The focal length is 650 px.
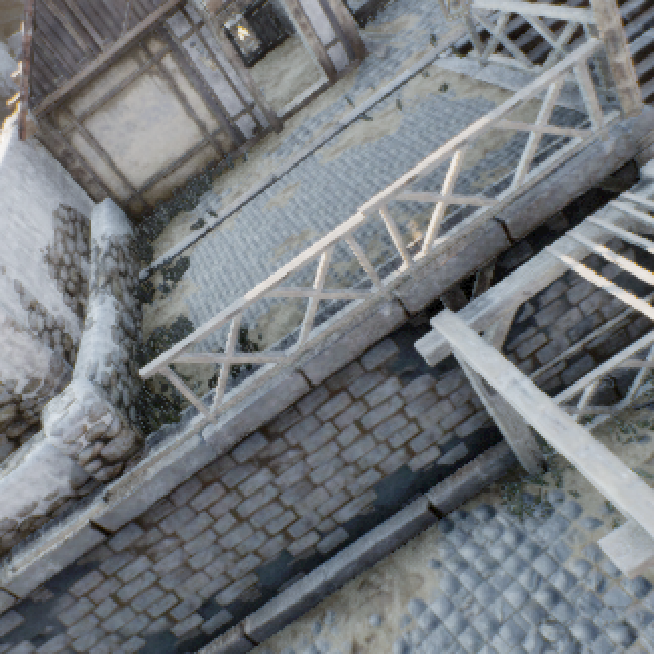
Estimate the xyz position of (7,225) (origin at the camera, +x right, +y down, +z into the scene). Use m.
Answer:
(-4.62, -1.47, 8.64)

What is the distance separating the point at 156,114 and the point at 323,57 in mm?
3347

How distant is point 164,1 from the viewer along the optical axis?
1015 centimetres

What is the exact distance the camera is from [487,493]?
9.40 m

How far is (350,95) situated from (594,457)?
26.7 feet

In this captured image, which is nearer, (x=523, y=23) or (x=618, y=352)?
(x=618, y=352)

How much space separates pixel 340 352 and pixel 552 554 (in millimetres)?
3578

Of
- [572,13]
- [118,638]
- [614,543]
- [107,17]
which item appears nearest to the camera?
[614,543]

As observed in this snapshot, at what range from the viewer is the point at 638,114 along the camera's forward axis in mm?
7749

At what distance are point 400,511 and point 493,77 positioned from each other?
6356mm

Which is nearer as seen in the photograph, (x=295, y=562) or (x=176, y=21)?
(x=295, y=562)

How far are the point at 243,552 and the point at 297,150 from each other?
6670mm

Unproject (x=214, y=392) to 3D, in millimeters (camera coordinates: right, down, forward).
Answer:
(-1434, 803, 8004)

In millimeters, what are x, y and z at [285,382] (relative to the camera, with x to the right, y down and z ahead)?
(-535, 638, 7717)

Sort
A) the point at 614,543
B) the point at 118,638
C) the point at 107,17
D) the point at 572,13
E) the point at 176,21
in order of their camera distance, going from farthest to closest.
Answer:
the point at 176,21
the point at 107,17
the point at 118,638
the point at 572,13
the point at 614,543

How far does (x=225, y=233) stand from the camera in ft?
35.0

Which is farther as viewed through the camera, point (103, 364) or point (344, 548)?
point (344, 548)

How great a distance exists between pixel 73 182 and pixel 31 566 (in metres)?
7.15

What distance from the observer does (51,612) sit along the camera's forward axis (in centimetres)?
835

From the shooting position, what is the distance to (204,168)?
12.3 meters

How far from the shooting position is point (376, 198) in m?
7.04

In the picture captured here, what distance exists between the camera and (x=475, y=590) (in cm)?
867

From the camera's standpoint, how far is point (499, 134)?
881 centimetres
